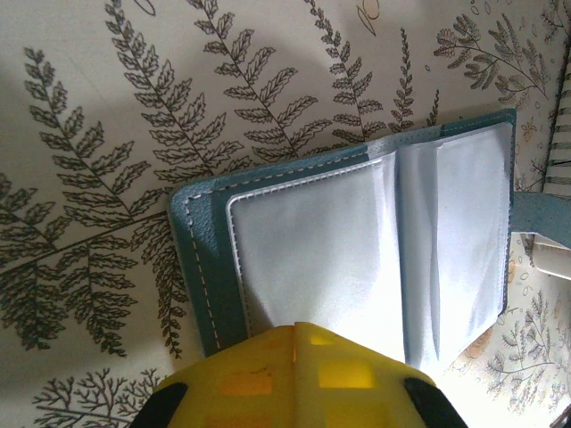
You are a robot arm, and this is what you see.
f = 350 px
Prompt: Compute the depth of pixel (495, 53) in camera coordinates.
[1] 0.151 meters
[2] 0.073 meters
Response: [1] 0.151 meters

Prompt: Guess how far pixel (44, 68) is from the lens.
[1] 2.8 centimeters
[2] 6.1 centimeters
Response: [2] 6.1 centimeters

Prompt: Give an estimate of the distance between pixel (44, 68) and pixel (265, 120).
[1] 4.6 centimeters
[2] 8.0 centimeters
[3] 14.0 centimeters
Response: [1] 4.6 centimeters

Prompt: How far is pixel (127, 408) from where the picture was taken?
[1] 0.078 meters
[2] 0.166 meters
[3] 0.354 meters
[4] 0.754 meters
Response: [1] 0.078 meters

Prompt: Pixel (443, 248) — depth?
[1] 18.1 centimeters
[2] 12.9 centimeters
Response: [2] 12.9 centimeters

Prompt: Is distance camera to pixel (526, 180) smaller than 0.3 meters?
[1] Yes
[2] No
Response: [1] Yes

